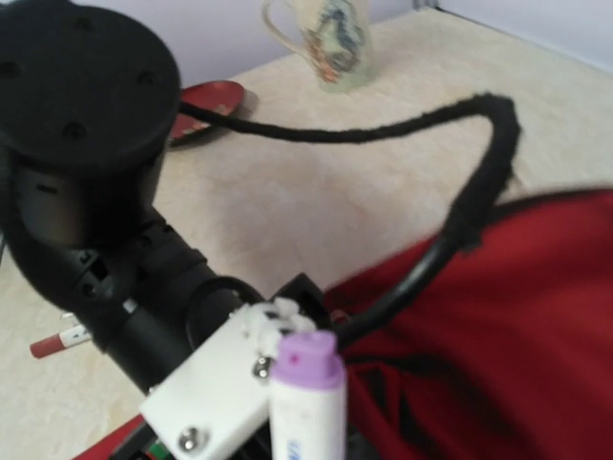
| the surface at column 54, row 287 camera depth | 18.0 centimetres |
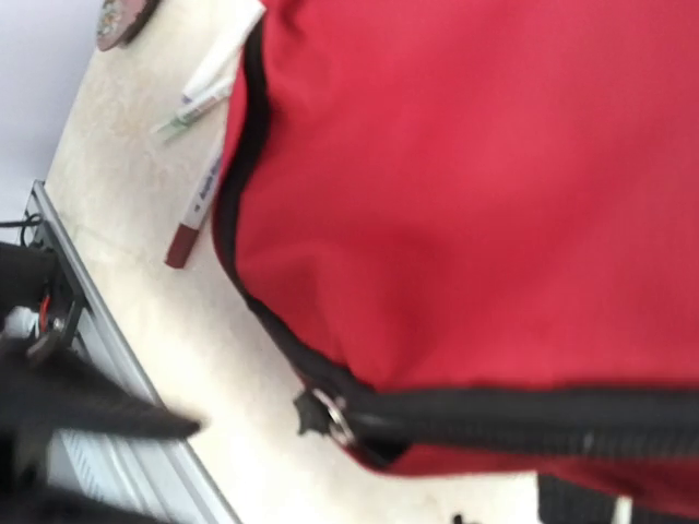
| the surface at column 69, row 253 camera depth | 52.2 centimetres |
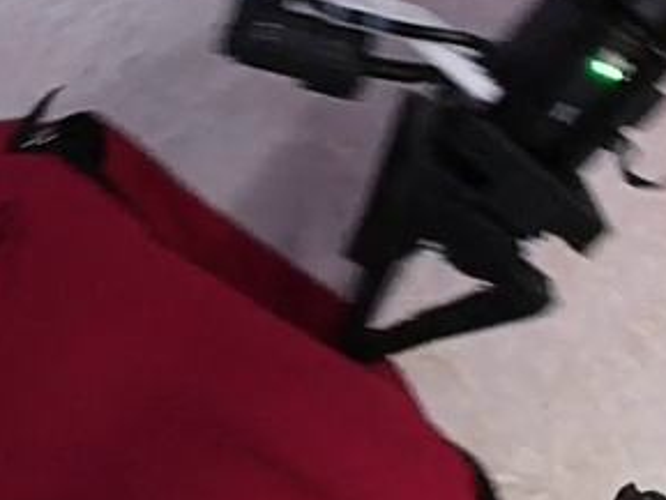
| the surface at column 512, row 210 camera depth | 25.4 centimetres |
